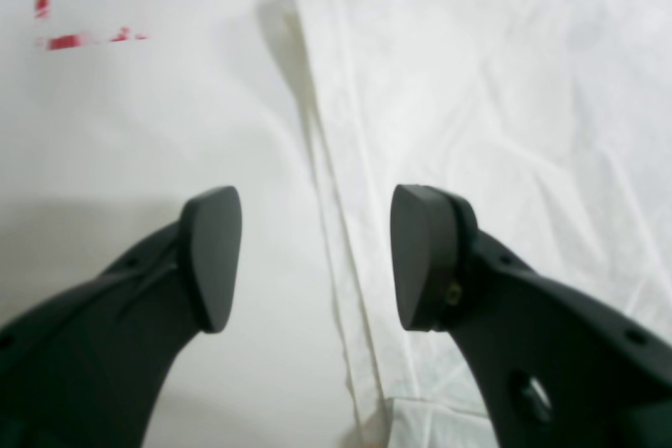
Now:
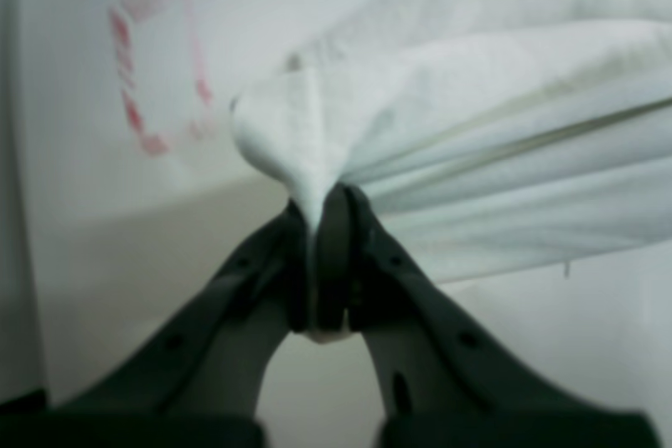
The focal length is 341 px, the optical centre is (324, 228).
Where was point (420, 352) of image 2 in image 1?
on the gripper
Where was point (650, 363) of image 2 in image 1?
hidden
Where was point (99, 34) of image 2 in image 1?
out of view
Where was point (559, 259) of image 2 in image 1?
hidden
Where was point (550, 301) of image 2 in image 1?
hidden
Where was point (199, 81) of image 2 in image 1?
out of view
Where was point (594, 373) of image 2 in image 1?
hidden
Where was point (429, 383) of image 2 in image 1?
on the gripper
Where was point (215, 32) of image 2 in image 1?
out of view
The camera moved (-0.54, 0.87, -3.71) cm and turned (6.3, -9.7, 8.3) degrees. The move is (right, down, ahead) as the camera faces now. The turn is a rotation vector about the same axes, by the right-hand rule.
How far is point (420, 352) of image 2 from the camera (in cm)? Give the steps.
Match in image 1: it moves with the camera, so can't triangulate
Estimated depth ≈ 6.8 cm
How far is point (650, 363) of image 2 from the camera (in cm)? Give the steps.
Match in image 1: hidden, so can't triangulate
Estimated depth ≈ 18.6 cm
